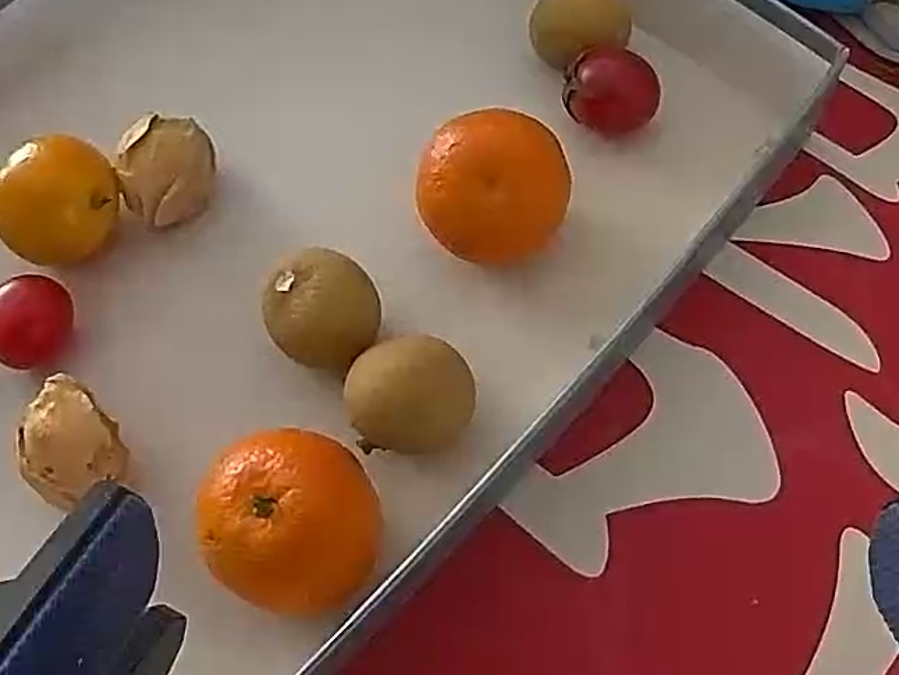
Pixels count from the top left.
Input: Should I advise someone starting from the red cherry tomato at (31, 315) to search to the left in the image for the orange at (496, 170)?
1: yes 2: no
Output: 2
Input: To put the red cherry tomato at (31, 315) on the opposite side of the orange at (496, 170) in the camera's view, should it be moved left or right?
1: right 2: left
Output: 1
